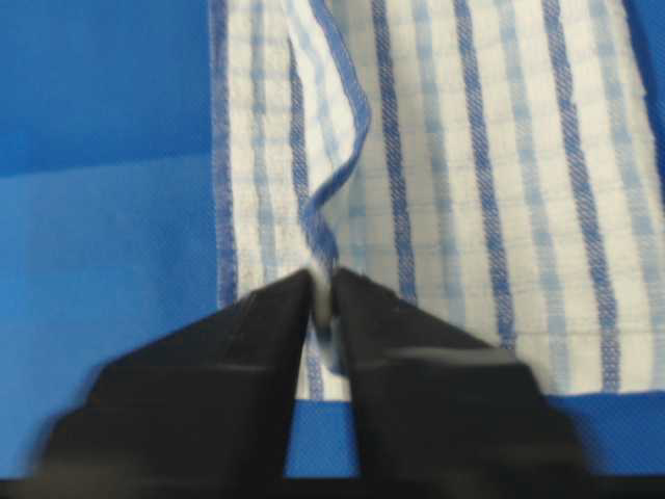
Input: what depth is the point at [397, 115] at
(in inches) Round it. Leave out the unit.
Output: 8
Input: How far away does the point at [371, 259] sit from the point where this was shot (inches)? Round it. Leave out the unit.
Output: 8
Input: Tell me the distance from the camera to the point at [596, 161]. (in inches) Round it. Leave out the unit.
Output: 8
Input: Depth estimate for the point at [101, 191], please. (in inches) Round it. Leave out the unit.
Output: 9
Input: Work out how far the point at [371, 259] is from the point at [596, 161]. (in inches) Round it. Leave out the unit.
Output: 3
